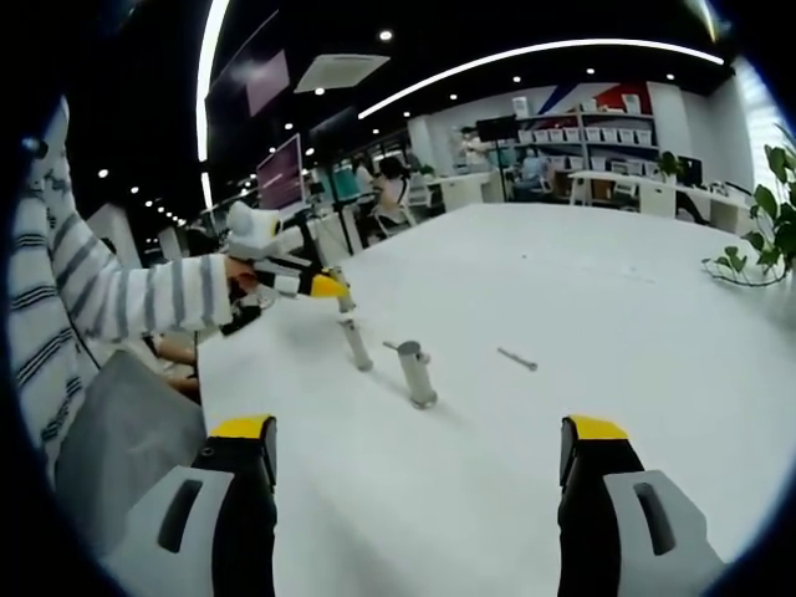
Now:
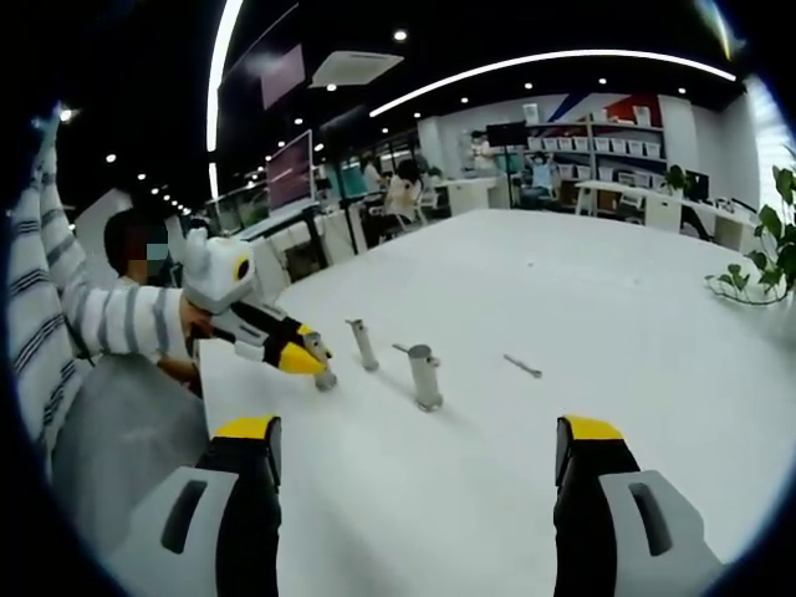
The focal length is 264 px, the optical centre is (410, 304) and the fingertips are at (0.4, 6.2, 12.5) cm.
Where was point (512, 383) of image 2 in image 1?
[507, 377]
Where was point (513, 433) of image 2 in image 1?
[509, 428]
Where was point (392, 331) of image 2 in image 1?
[386, 329]
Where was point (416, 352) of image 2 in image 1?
[405, 349]
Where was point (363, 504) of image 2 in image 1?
[360, 504]
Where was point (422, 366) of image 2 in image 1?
[412, 363]
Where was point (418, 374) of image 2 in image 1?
[409, 372]
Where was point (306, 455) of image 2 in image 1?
[302, 455]
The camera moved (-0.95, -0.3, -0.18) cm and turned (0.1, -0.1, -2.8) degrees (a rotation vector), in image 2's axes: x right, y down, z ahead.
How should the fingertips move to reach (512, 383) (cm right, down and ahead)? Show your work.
In image 1: (507, 377)
Lens distortion: small
Corrected for the turn = (507, 377) rotated by (-0.1, 0.1, 2.8) degrees = (504, 382)
Parallax in x = 504 - 512 = -8 px, too small to triangulate
Estimated depth: about 23.6 cm
Right of the camera: about 10.0 cm
Down from the camera: about 7.7 cm
Offset = (right, down, depth) - fingertips = (10.0, 7.7, 23.6) - (0.4, 6.2, 12.5) = (9.6, 1.5, 11.1) cm
Between the fingers? no
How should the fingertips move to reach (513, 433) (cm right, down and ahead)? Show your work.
In image 1: (509, 428)
Lens distortion: too large to triangulate
Estimated depth: about 18.7 cm
Right of the camera: about 8.4 cm
Down from the camera: about 10.7 cm
Offset = (right, down, depth) - fingertips = (8.4, 10.7, 18.7) - (0.4, 6.2, 12.5) = (8.0, 4.5, 6.2) cm
Between the fingers? no
